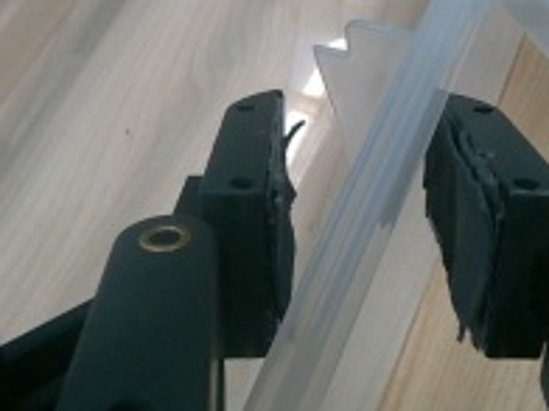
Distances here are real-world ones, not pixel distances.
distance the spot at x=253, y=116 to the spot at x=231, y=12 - 5.4 inches
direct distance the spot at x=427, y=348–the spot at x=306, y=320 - 3.4 inches
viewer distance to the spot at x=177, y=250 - 3.0 inches
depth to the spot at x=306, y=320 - 3.4 inches
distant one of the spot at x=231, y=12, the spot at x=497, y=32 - The spot at x=231, y=12
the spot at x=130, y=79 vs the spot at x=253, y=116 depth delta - 4.8 inches
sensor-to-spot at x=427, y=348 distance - 6.4 inches
